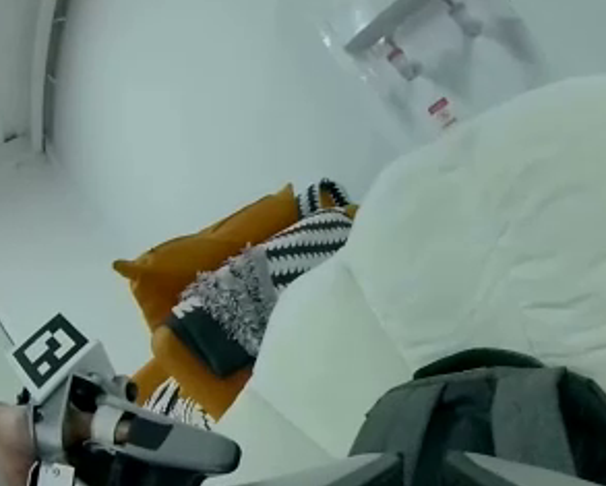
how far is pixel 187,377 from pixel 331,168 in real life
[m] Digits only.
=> 0.720
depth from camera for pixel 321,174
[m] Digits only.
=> 1.049
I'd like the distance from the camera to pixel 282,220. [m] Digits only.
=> 0.916
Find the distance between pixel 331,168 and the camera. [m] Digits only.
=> 1.013
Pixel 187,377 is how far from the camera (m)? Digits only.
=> 0.557
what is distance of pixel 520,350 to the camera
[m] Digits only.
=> 0.253
